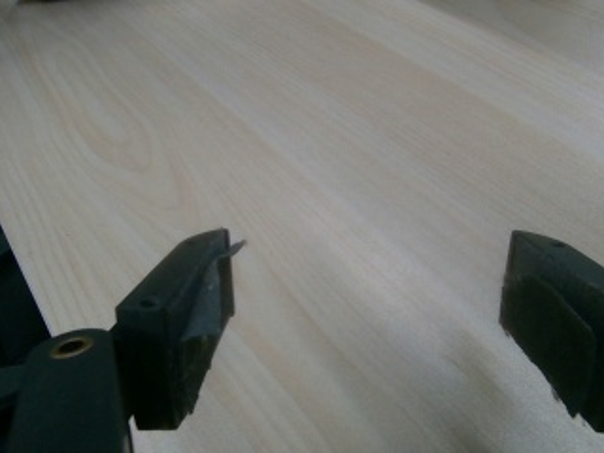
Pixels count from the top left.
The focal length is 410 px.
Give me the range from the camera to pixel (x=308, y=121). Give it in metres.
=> From the viewpoint of this photo, pixel (x=308, y=121) is 0.189 metres away.
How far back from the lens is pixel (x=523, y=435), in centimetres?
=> In this image, the depth of pixel (x=523, y=435) is roughly 11.1 centimetres.
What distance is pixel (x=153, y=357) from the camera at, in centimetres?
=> In camera coordinates, pixel (x=153, y=357) has a depth of 6.9 centimetres.
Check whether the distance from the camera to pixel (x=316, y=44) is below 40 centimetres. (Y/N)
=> Y
